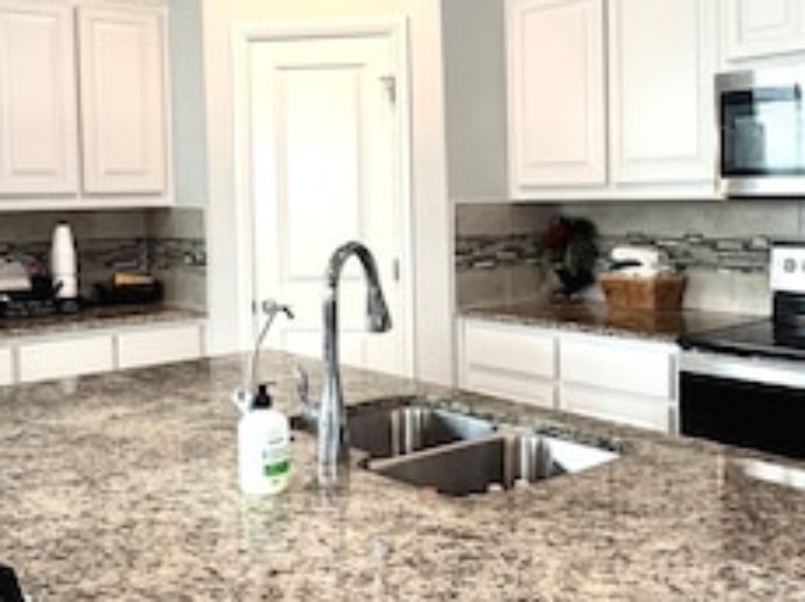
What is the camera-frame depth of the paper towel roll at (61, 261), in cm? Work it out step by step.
Opposite edges: (60, 222), (65, 300)
Real size across the line of sight ~ 31.8 cm
Apparent size = sqrt((65 - 60)**2 + (300 - 222)**2) = 78 px
Focal length ~ 1060 px
Depth = focal length * real size / apparent size = 1060 * 31.8 / 78 = 432.2 cm
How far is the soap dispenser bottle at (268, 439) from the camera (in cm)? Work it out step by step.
Opposite edges: (265, 382), (264, 495)
Real size across the line of sight ~ 18.2 cm
Apparent size = sqrt((265 - 264)**2 + (495 - 382)**2) = 113 px
Depth = focal length * real size / apparent size = 1060 * 18.2 / 113 = 170.7 cm
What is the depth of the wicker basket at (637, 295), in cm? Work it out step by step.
Opposite edges: (601, 289), (686, 292)
Real size across the line of sight ~ 32.2 cm
Apparent size = sqrt((686 - 601)**2 + (292 - 289)**2) = 85 px
Depth = focal length * real size / apparent size = 1060 * 32.2 / 85 = 401.6 cm
